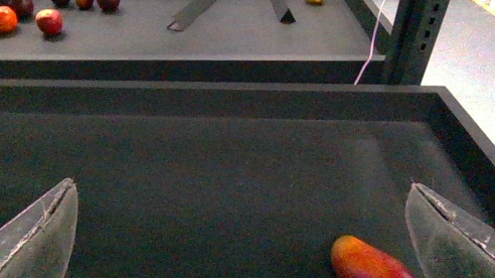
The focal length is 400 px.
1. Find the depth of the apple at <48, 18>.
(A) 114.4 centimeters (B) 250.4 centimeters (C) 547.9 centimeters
(A) 114.4 centimeters
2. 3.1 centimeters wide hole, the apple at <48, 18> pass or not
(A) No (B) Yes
(A) No
